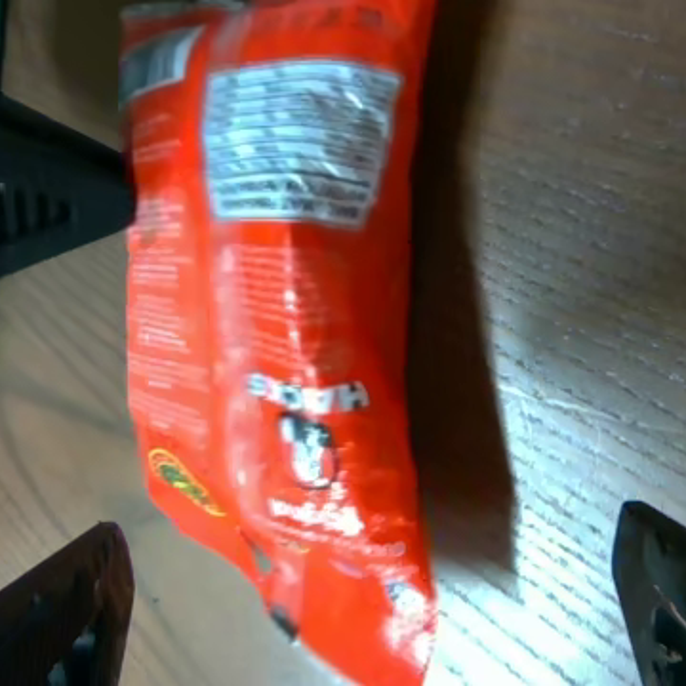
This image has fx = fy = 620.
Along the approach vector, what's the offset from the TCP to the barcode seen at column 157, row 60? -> approx. 8.5 centimeters
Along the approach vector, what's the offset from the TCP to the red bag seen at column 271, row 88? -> approx. 5.7 centimeters
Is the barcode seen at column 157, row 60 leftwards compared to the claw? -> yep
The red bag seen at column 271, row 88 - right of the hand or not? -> nope
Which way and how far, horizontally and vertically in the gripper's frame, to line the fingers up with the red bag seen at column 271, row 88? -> 1.7 centimeters left, 6.6 centimeters up
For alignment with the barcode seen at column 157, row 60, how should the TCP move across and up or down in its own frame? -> 4.7 centimeters left, 7.1 centimeters up
